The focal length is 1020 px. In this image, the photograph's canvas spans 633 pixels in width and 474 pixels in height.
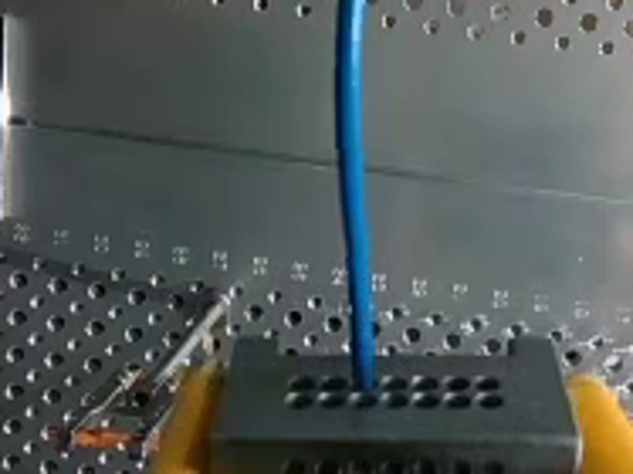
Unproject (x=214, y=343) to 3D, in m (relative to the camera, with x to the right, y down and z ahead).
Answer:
(-0.051, 0.054, 0.519)

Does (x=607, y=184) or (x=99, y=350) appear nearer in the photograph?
(x=607, y=184)

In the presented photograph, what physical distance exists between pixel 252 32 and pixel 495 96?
118mm

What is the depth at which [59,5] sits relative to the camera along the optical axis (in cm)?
49.1

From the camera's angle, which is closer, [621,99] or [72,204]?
[621,99]

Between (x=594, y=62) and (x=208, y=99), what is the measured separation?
0.181m

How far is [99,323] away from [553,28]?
0.268 metres

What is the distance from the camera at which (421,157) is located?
1.585 ft

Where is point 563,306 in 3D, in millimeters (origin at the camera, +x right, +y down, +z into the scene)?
(121, 34, 490)

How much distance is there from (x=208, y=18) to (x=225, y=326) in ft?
0.495

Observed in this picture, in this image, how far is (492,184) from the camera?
48.1cm

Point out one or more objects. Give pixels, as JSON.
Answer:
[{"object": "blue cable", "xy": [353, 93]}, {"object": "grey perforated connector", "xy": [397, 404]}]

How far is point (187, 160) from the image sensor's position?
0.499 meters

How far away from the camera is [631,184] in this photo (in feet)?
1.548

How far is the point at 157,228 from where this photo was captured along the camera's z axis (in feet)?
1.671

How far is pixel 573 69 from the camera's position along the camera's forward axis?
0.464m

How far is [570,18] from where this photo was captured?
45.9cm

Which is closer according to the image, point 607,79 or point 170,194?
point 607,79
